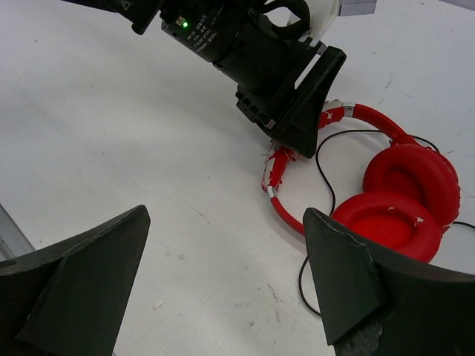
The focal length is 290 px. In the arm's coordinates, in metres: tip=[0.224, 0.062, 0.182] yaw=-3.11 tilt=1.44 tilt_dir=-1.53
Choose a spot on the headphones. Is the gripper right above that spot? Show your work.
Headphones: pixel (408, 204)
Spot straight below the gripper: (245, 285)
Error right in the image ≈ 0.150 m
Error up in the image ≈ 0.053 m
Image right, in the arm's axes = (cos(yaw), sin(yaw)) = (cos(-3.11), sin(-3.11)) = (-1.000, -0.032)
Image up, in the arm's axes = (-sin(yaw), cos(yaw)) = (0.032, -1.000)
Move = error right × image right + error up × image up = 0.150 × (-1.000, -0.032) + 0.053 × (0.032, -1.000) = (-0.148, -0.058) m
Goal = tip + move = (0.224, 0.062) + (-0.148, -0.058) = (0.076, 0.004) m
Distance to move = √((-0.148)² + (-0.058)²) = 0.159 m
Lined up (within 0.02 m)? 0.159 ≥ 0.02, so no
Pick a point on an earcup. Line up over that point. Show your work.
Earcup: pixel (388, 218)
Spot straight below the gripper: (245, 285)
Error right in the image ≈ 0.133 m
Error up in the image ≈ 0.045 m
Image right, in the arm's axes = (cos(yaw), sin(yaw)) = (cos(-3.11), sin(-3.11)) = (-1.000, -0.032)
Image up, in the arm's axes = (-sin(yaw), cos(yaw)) = (0.032, -1.000)
Move = error right × image right + error up × image up = 0.133 × (-1.000, -0.032) + 0.045 × (0.032, -1.000) = (-0.132, -0.049) m
Goal = tip + move = (0.224, 0.062) + (-0.132, -0.049) = (0.092, 0.013) m
Distance to move = √((-0.132)² + (-0.049)²) = 0.141 m
Lined up already (within 0.02 m)? 0.141 ≥ 0.02, so no
